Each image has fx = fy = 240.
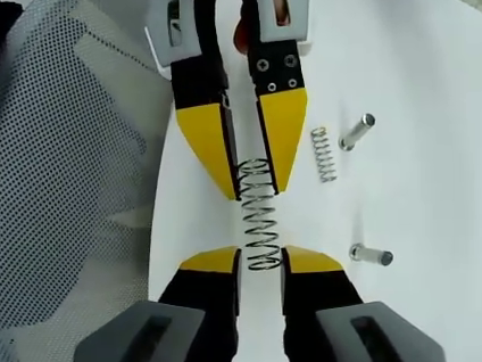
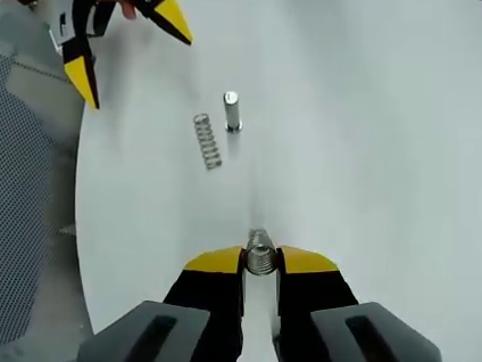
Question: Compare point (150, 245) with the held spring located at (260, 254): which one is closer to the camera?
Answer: It looks like the held spring located at (260, 254) is nearer.

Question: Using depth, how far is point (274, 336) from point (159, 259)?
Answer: About 13.0 cm.

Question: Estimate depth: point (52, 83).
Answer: Somewhere near 22.8 cm.

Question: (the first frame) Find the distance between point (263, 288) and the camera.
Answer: Roughly 20.3 cm.

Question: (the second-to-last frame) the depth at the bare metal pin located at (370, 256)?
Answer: Approximately 16.5 cm.

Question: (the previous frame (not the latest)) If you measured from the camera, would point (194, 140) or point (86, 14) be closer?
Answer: Point (194, 140), it seems.

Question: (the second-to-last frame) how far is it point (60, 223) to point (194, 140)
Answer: roughly 17.4 cm

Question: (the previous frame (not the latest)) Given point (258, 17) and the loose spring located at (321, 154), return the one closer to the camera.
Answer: Point (258, 17) is closer to the camera.

